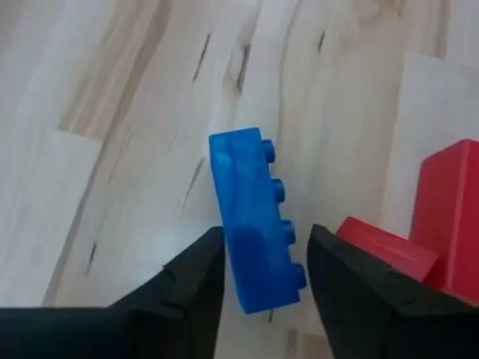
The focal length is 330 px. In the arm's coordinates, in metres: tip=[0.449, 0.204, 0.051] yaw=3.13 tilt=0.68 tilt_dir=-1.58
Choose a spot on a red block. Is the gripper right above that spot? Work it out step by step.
Red block: pixel (475, 219)
Going straight down, the gripper lands at: (264, 244)
Gap right in the picture ≈ 0.081 m
Gap up in the picture ≈ 0.011 m
Picture right, in the arm's axes = (cos(yaw), sin(yaw)) = (cos(3.13), sin(3.13)) = (-1.000, 0.012)
Picture up, in the arm's axes = (-sin(yaw), cos(yaw)) = (-0.012, -1.000)
Move = gap right × picture right + gap up × picture up = 0.081 × (-1.000, 0.012) + 0.011 × (-0.012, -1.000) = (-0.081, -0.010) m
Target = tip + move = (0.449, 0.204) + (-0.081, -0.010) = (0.368, 0.194) m
Distance to move = √((-0.081)² + (-0.010)²) = 0.082 m
Lined up (within 0.02 m)? 0.082 ≥ 0.02, so no
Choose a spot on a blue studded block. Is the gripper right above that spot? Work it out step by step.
Blue studded block: pixel (256, 219)
Going straight down, the gripper lands at: (264, 244)
Gap right in the picture ≈ -0.003 m
Gap up in the picture ≈ 0.008 m
Picture right, in the arm's axes = (cos(yaw), sin(yaw)) = (cos(3.13), sin(3.13)) = (-1.000, 0.012)
Picture up, in the arm's axes = (-sin(yaw), cos(yaw)) = (-0.012, -1.000)
Move = gap right × picture right + gap up × picture up = -0.003 × (-1.000, 0.012) + 0.008 × (-0.012, -1.000) = (0.003, -0.008) m
Target = tip + move = (0.449, 0.204) + (0.003, -0.008) = (0.452, 0.196) m
Distance to move = √(0.003² + (-0.008)²) = 0.009 m
Lined up (within 0.02 m)? 0.009 < 0.02, so yes
